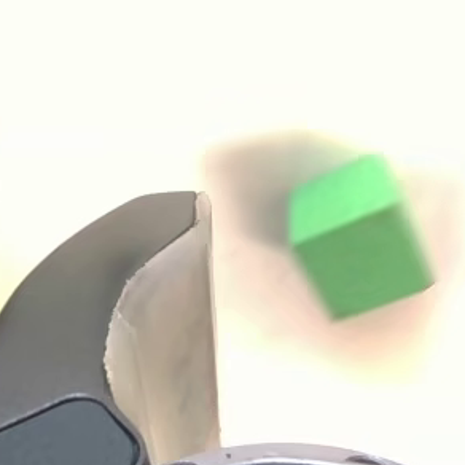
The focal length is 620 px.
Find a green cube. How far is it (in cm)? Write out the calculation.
Pixel: (355, 244)
Endpoints: (330, 174), (378, 304)
Size in pixels = sqrt((378 - 330)^2 + (304 - 174)^2) = 139 px
Actual size: about 5.3 cm
Depth = focal length * actual size / size in pixels = 620 * 5.3 / 139 = 23.6 cm
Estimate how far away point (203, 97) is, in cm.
23.4
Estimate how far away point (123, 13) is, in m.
0.219
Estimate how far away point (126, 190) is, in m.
0.261
